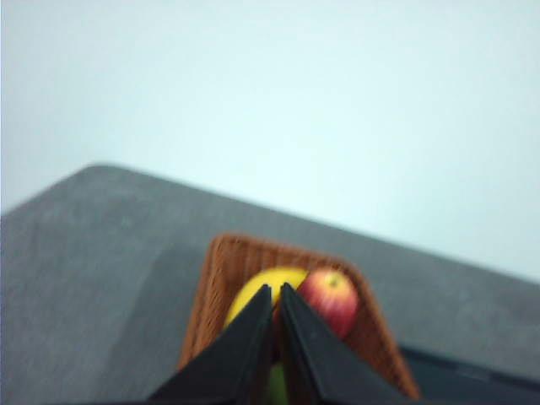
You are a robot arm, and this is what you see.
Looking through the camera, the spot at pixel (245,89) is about 660 millimetres away.
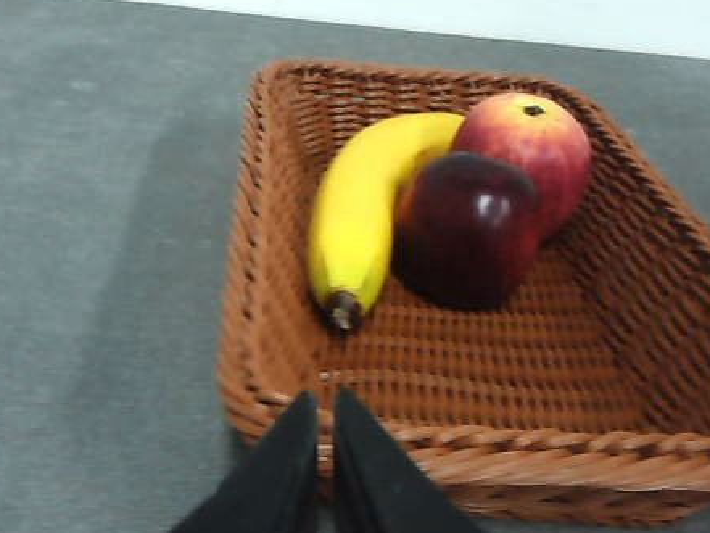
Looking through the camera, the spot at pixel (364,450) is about 99 millimetres away.
